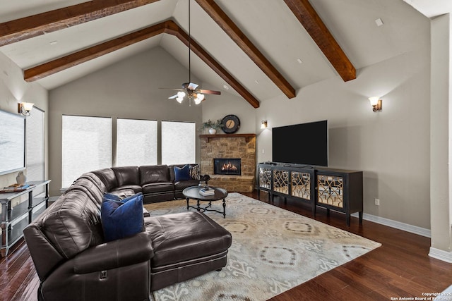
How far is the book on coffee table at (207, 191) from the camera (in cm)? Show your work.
Edges: (198, 192), (214, 190)
Actual size ~ 29.6 cm
Apparent size = sqrt((214 - 198)**2 + (192 - 190)**2) = 16 px
Focal length ~ 220 px
Distance = focal length * actual size / apparent size = 220 * 29.6 / 16 = 407.0 cm
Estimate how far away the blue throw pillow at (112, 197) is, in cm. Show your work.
Edges: (103, 195), (121, 198)
Actual size ~ 21.2 cm
Apparent size = sqrt((121 - 103)**2 + (198 - 195)**2) = 18 px
Distance = focal length * actual size / apparent size = 220 * 21.2 / 18 = 259.1 cm
